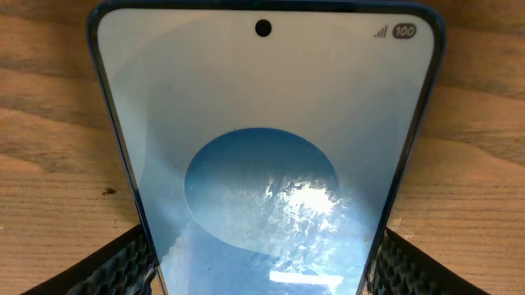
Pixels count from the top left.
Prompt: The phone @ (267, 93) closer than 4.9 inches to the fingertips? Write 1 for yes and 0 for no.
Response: 1

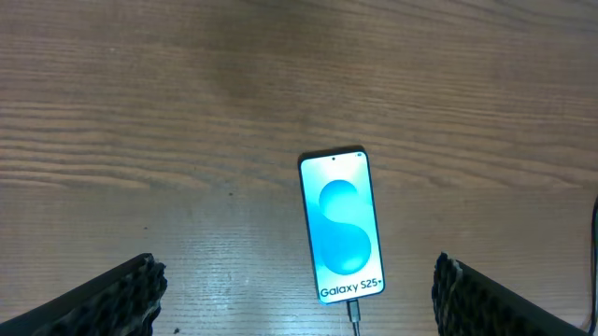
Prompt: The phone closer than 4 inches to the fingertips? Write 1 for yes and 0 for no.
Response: 0

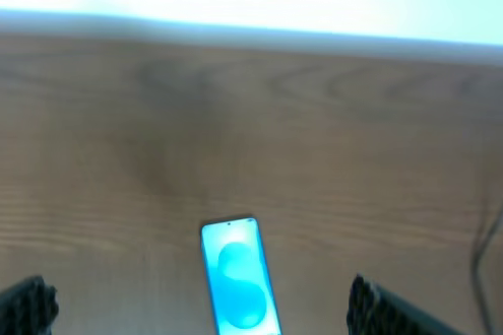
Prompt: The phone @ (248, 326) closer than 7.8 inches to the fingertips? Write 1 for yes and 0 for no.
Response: 0

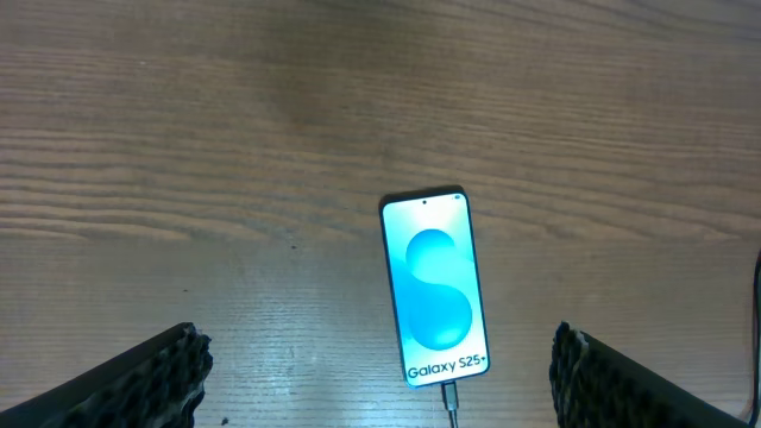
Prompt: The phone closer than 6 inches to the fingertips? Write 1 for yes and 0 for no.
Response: 0

